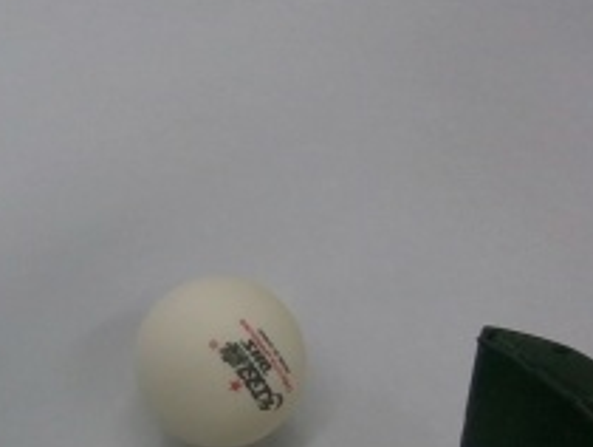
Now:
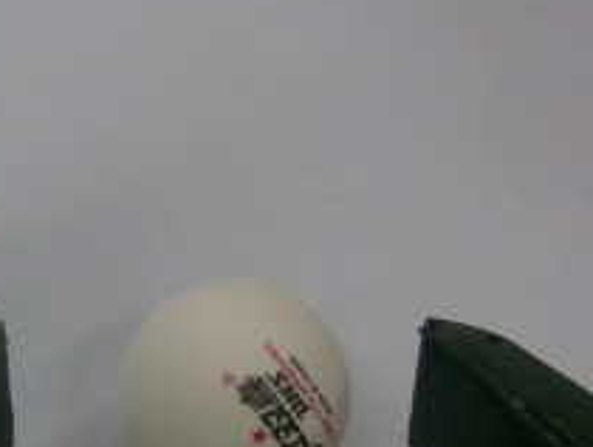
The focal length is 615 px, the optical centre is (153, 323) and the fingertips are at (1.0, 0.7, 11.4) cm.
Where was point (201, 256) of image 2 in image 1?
[195, 262]
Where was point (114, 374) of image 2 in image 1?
[119, 363]
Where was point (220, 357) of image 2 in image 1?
[207, 330]
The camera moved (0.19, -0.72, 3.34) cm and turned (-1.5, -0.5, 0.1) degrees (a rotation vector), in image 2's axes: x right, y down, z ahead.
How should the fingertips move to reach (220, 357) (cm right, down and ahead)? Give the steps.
Same point in image 1: (207, 330)
Lens distortion: small
Without the rotation = (207, 330) rotated by (1.5, 0.5, -0.1) degrees = (212, 314)
Parallax in y = 314 - 357 = -43 px
Pixels from centre = 314 - 323 = -9 px
Depth = (focal length * move down - pixels from centre * move ahead) / parallax = (615 * (-0.72) - (-9) * 3.34) / (-43) = (-442.8 - (-30.06)) / (-43) = -412.74 / (-43) = 9.6 cm
Right of the camera = (x - centre x) * depth / focal length = (220 - 153) * 9.6 / 615 = 1.0 cm
Down from the camera = (y - centre y) * depth / focal length = (357 - 323) * 9.6 / 615 = 0.5 cm
From the fingertips = (right, down, depth) - fingertips = (1.0, 0.5, 9.6) - (1.0, 0.7, 11.4) = (0.0, -0.2, -1.8) cm
Would closing now pinch that exact spot? yes
